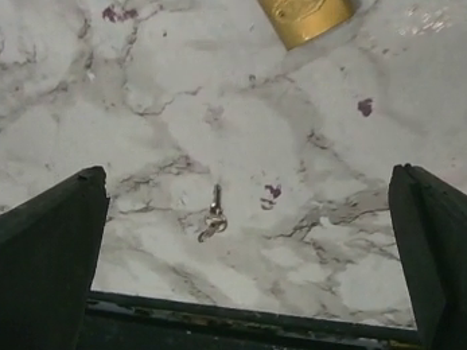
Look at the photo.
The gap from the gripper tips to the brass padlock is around four inches.
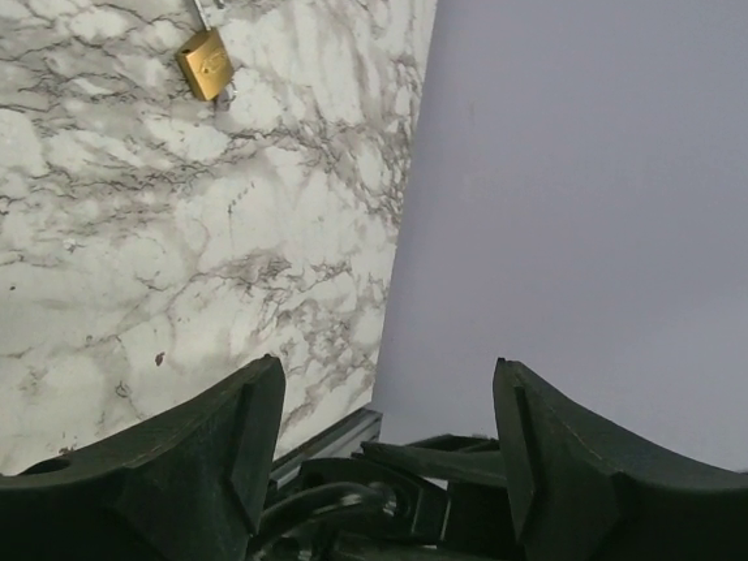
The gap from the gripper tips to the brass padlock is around eleven inches.
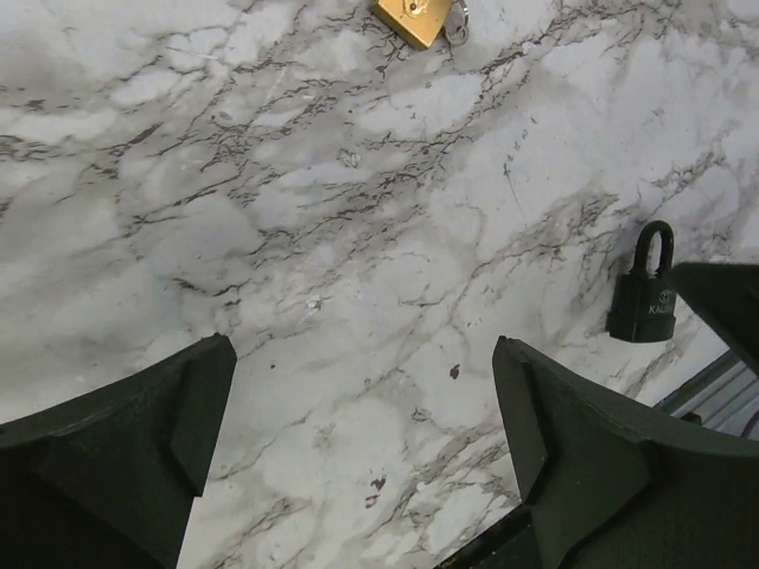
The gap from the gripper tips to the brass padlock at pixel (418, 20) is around six inches.
